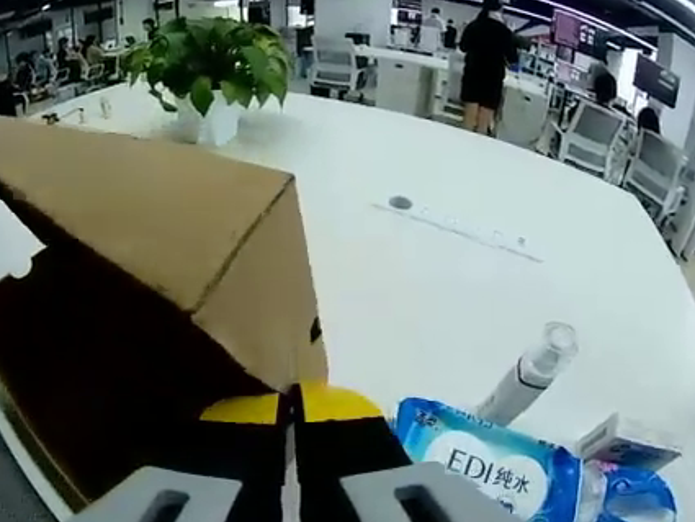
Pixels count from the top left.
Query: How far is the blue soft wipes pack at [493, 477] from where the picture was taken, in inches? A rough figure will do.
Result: That's 8 in.
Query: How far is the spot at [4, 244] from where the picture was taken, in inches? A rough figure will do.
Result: That's 14 in.
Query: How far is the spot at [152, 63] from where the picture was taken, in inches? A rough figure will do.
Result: That's 21 in.
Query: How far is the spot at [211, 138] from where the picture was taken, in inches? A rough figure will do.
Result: That's 27 in.
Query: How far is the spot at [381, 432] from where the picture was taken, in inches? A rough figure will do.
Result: That's 3 in.
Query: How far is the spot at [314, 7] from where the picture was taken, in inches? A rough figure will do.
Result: That's 177 in.
